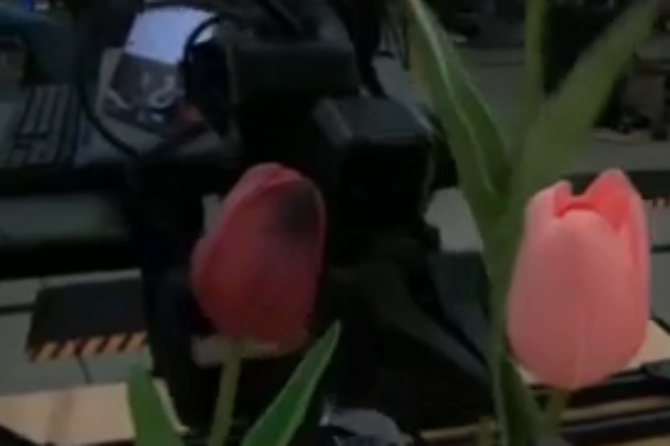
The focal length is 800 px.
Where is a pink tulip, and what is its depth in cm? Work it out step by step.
Location: (582, 267)
Edges: (513, 279), (649, 279)
Size in pixels = 649 - 513 = 136 px
Real size ≈ 3.1 cm
Depth = focal length * real size / size in pixels = 800 * 3.1 / 136 = 18.2 cm
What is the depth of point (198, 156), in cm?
79.8
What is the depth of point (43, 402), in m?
0.666
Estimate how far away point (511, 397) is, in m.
0.210
